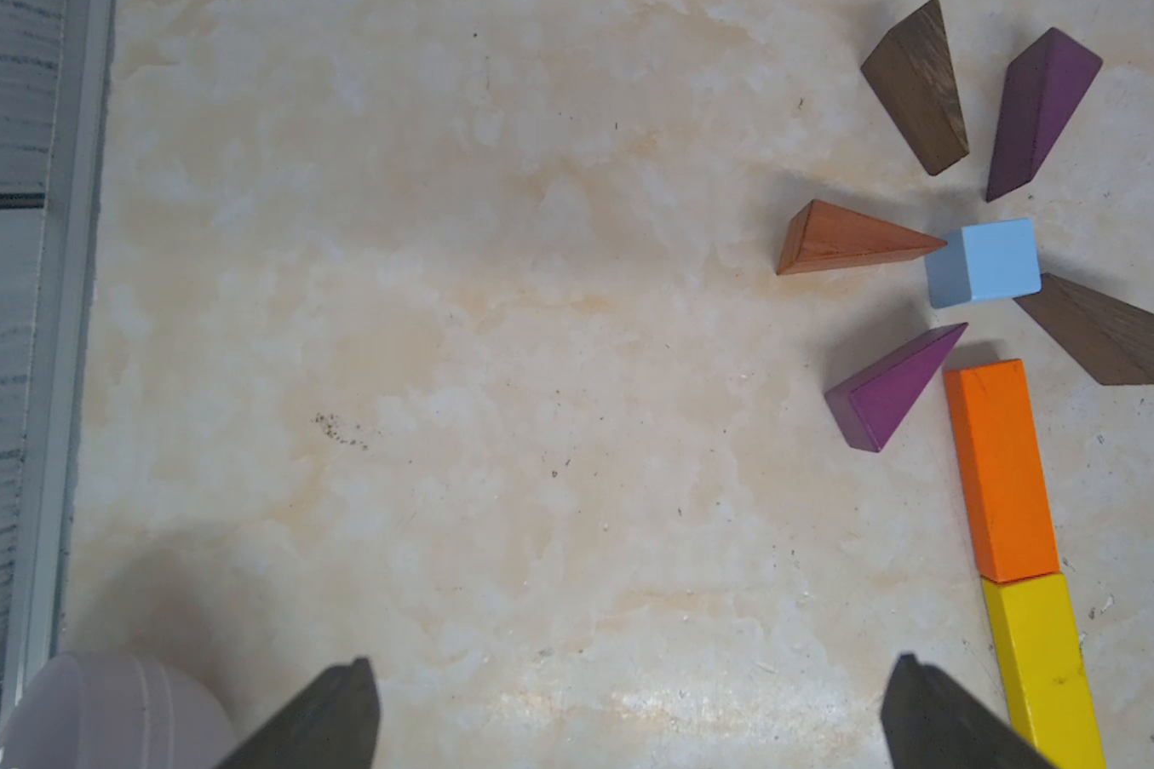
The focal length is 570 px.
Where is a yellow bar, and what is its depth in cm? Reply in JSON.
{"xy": [1030, 607], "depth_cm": 24.7}
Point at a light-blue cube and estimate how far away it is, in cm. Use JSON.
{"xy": [984, 266], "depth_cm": 23.5}
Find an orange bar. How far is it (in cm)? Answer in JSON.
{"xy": [990, 404], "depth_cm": 24.9}
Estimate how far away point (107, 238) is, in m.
0.26
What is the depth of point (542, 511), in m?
0.26
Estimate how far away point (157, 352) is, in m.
0.26
